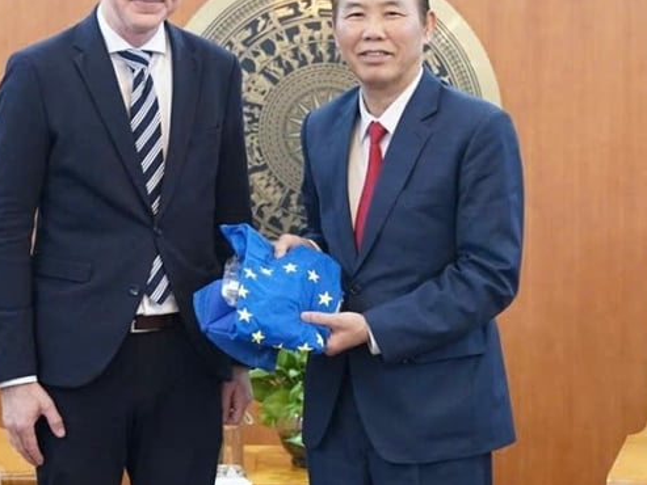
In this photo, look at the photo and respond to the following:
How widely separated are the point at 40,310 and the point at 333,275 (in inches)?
17.8

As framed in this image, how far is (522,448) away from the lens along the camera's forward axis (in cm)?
422

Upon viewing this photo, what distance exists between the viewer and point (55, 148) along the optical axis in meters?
2.29

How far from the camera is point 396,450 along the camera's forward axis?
218cm

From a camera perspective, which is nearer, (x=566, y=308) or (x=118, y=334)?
(x=118, y=334)

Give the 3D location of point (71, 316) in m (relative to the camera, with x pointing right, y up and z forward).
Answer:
(-0.37, -0.11, 2.26)

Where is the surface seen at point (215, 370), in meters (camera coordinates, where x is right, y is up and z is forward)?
(-0.17, -0.20, 2.35)

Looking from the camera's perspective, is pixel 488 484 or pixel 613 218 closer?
pixel 488 484

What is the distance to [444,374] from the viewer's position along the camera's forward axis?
221 cm

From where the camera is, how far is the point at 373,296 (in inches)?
87.2

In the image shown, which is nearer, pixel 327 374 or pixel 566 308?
pixel 327 374

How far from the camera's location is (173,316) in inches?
91.2

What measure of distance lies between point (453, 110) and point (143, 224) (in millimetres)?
492

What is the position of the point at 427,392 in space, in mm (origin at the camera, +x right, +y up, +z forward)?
(149, -215, 2194)

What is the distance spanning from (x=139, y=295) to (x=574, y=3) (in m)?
2.22

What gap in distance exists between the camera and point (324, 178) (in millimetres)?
2315

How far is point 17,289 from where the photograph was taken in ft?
7.42

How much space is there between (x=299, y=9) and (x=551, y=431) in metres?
1.35

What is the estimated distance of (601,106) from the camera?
4139 mm

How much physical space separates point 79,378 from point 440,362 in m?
0.53

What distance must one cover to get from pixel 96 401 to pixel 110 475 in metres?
0.12
